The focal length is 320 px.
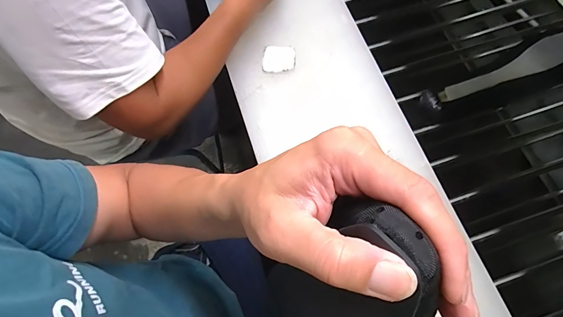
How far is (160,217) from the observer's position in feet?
1.067

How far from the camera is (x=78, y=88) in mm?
359

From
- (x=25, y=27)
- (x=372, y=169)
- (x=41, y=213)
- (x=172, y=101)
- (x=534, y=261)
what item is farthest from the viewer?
(x=534, y=261)

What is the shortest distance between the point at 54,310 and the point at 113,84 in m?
0.258

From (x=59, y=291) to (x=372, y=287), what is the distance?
22.6cm

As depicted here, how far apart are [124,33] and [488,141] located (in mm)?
770

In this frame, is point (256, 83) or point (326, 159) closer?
point (326, 159)

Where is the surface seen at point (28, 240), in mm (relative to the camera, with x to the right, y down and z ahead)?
(-195, 64, 245)

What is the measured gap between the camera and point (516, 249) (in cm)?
66.6

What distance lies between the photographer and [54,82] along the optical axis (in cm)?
34.2

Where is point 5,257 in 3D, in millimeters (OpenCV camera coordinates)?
(-187, 67, 216)

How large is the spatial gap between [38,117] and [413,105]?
0.635 metres

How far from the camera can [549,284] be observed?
2.122ft

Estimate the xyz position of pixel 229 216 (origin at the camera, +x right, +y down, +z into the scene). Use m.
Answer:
(-0.037, 0.042, 0.227)

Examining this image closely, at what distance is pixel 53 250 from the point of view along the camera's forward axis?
0.262 m

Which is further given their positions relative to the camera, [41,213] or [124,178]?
[124,178]

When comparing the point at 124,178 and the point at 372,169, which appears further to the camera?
the point at 124,178

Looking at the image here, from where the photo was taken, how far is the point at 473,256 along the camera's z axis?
0.445m

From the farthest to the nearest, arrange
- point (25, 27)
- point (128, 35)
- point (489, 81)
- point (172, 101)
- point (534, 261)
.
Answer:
point (534, 261), point (489, 81), point (172, 101), point (128, 35), point (25, 27)

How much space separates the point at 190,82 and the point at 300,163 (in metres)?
0.346

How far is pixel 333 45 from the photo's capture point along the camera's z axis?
0.550 m

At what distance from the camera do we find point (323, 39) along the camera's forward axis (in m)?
0.554

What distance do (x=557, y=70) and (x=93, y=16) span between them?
646mm
